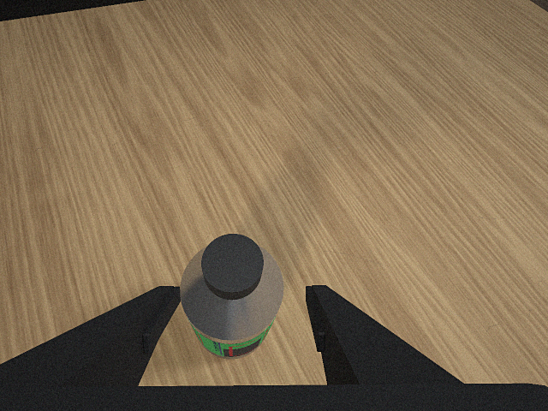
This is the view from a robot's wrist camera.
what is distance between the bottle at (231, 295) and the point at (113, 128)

It comes to 277mm.

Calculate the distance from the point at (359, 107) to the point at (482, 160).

Around 156mm, point to point.

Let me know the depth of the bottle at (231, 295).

Estimated at 156mm.

